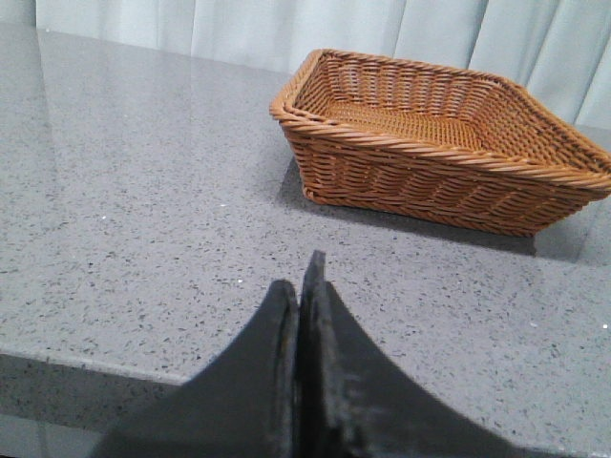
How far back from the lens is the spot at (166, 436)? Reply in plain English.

The scene depth at the spot at (166, 436) is 5.1 centimetres.

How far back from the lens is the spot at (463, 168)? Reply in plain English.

The scene depth at the spot at (463, 168) is 29.1 centimetres.

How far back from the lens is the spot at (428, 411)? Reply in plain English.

The scene depth at the spot at (428, 411) is 6.0 centimetres.

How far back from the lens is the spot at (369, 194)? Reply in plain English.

The scene depth at the spot at (369, 194) is 32.9 centimetres.

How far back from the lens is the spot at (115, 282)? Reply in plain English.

The scene depth at the spot at (115, 282) is 23.3 centimetres.

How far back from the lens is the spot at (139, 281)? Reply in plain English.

The scene depth at the spot at (139, 281) is 23.6 centimetres.

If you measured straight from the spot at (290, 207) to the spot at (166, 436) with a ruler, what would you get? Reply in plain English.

The vector from the spot at (290, 207) to the spot at (166, 436) has a length of 28.5 centimetres.

